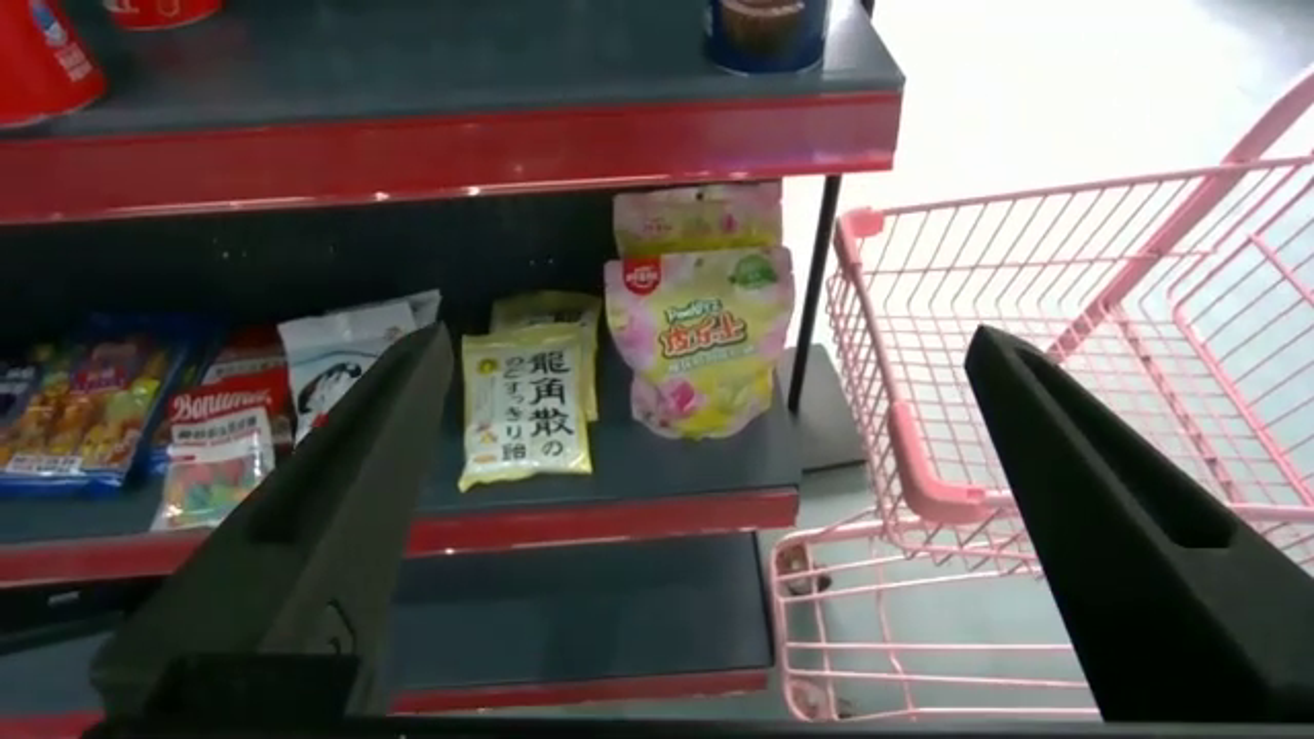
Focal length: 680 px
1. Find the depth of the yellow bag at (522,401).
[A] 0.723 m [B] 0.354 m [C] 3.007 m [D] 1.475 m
[A]
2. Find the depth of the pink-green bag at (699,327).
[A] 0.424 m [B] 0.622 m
[B]
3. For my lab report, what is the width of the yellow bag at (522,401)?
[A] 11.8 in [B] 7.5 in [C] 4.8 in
[C]
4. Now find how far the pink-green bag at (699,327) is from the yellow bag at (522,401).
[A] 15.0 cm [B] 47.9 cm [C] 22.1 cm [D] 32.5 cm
[C]
